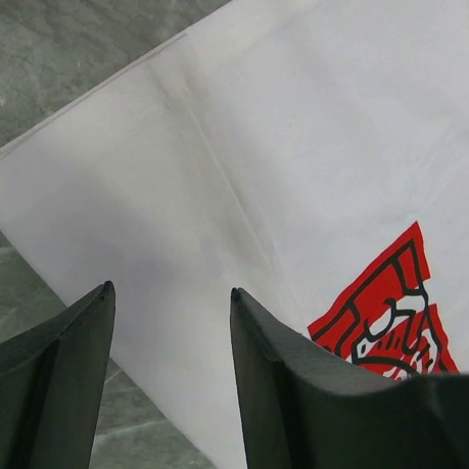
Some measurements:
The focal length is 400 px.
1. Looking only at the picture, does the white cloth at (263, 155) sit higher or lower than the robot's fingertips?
In the picture, the white cloth at (263, 155) appears higher than the robot's fingertips.
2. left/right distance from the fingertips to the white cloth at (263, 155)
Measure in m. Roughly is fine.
Something like 0.05 meters right.
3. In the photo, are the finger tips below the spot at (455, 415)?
No.
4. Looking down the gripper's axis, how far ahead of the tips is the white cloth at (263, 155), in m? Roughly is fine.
Estimated 0.12 meters.
